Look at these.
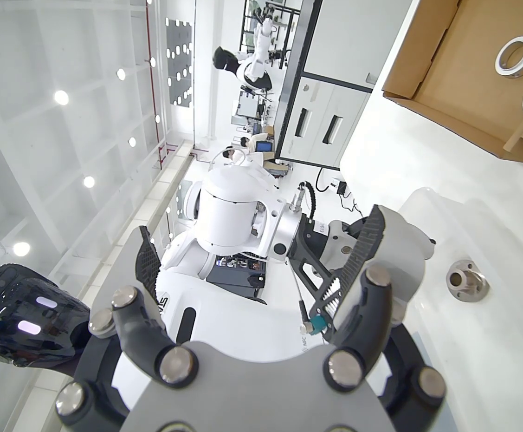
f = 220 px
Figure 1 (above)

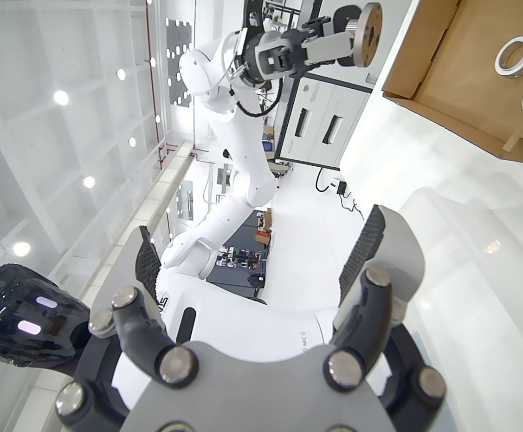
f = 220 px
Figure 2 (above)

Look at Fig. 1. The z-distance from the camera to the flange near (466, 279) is 1 foot.
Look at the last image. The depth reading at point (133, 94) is 18 feet.
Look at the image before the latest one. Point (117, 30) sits 15 feet from the camera.
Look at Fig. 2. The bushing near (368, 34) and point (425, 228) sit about 1 foot from each other.
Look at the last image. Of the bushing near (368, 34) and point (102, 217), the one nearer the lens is the bushing near (368, 34).
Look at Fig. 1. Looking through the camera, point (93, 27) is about 13 feet away.
